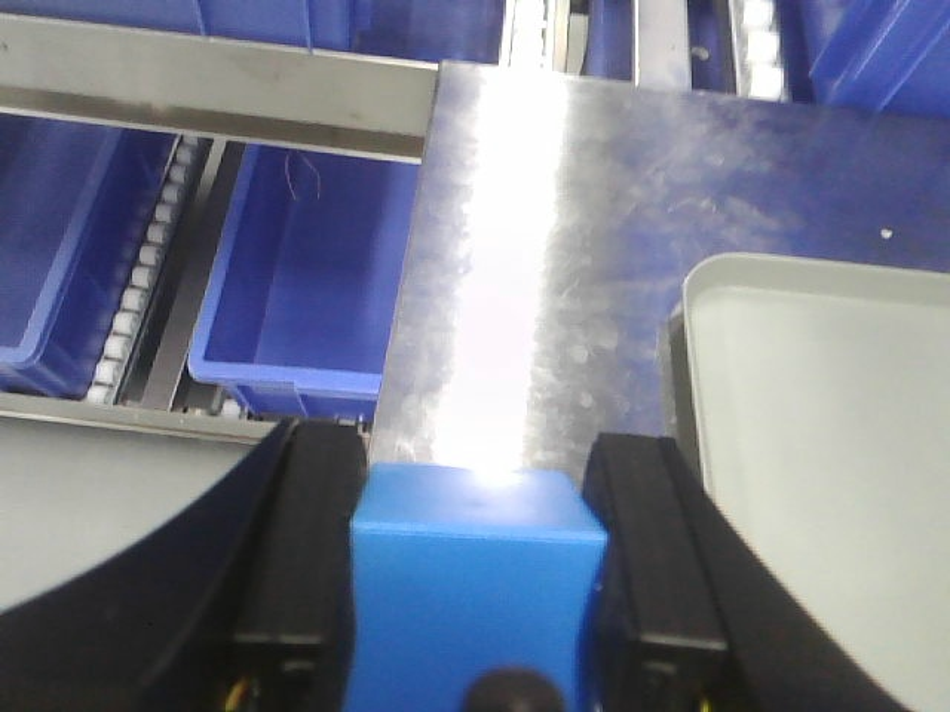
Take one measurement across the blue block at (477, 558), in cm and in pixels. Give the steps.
True size: about 3.0 cm
Edge pixels: (473, 682), (481, 471)
Apparent size = sqrt((481 - 473)^2 + (682 - 471)^2) = 211 px
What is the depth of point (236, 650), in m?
0.07
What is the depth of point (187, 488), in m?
1.02
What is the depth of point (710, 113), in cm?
44.5
